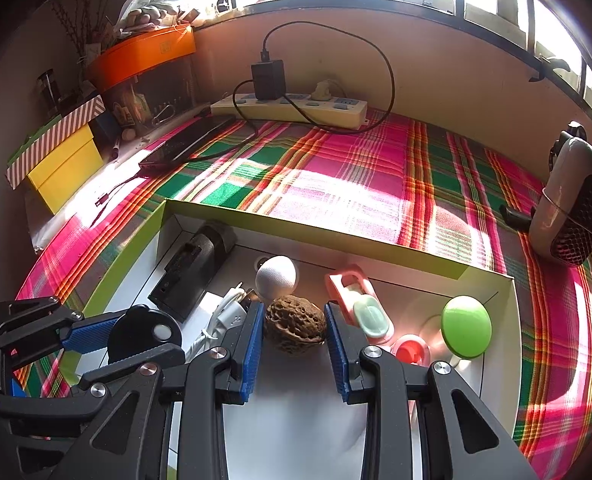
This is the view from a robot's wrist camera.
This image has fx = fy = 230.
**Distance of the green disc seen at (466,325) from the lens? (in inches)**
3.4 inches.

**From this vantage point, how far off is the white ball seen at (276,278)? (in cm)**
12.2 centimetres.

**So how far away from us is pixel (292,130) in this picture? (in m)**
0.292 metres.

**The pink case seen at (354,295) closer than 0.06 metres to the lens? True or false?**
False.

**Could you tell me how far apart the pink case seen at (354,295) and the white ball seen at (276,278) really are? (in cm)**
4.2 centimetres.

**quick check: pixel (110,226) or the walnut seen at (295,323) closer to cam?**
The walnut seen at (295,323).

